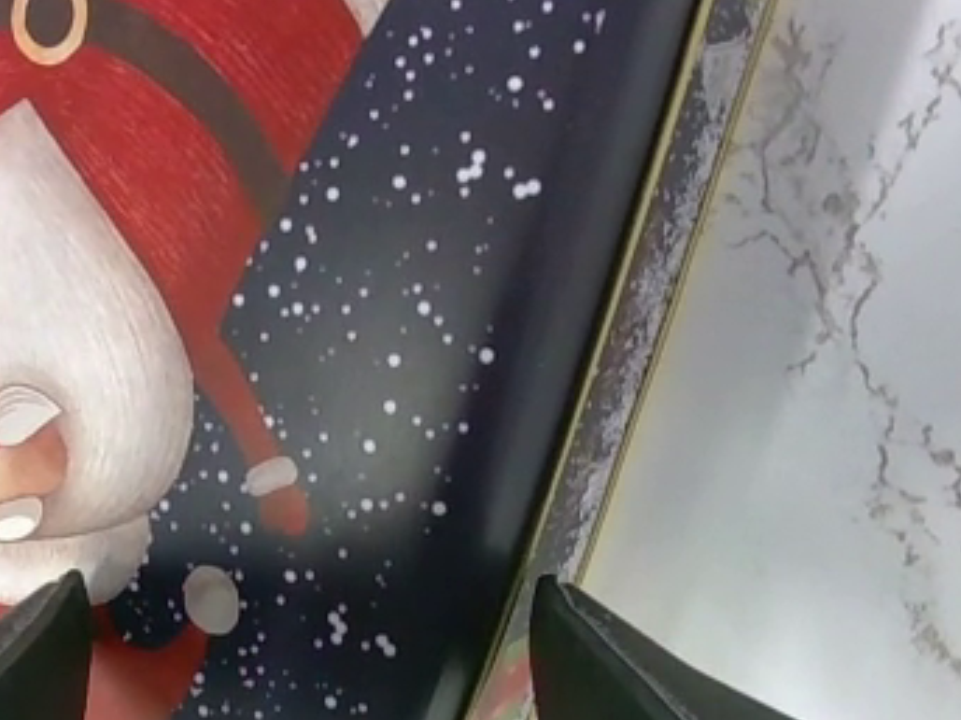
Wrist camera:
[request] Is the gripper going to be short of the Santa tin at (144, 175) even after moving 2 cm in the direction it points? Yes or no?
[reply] yes
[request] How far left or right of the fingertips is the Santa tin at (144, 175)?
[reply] left: 2.1 cm
